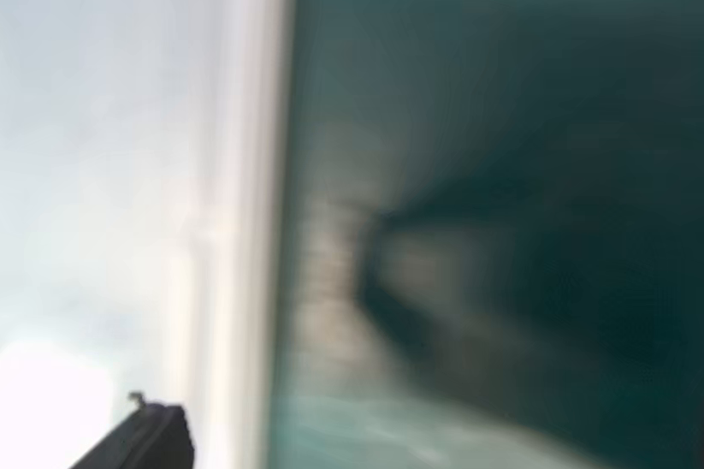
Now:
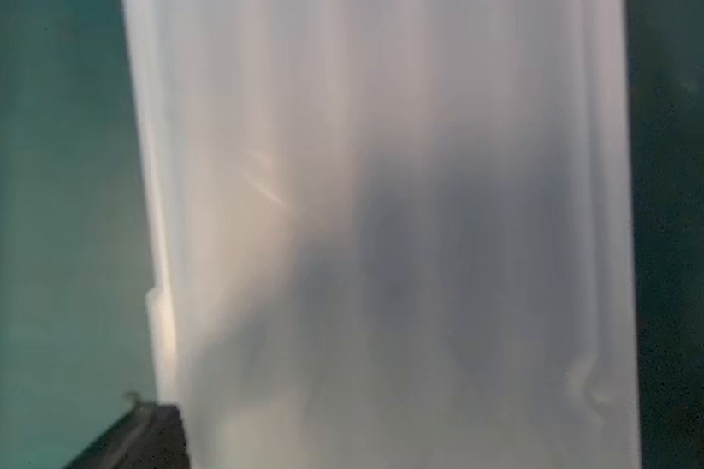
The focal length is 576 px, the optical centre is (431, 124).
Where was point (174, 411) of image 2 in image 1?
on the gripper
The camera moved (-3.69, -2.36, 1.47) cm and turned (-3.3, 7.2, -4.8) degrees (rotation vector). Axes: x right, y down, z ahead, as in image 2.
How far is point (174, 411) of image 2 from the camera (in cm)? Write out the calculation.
In image 1: it moves with the camera, so can't triangulate
Estimated depth ≈ 9.6 cm
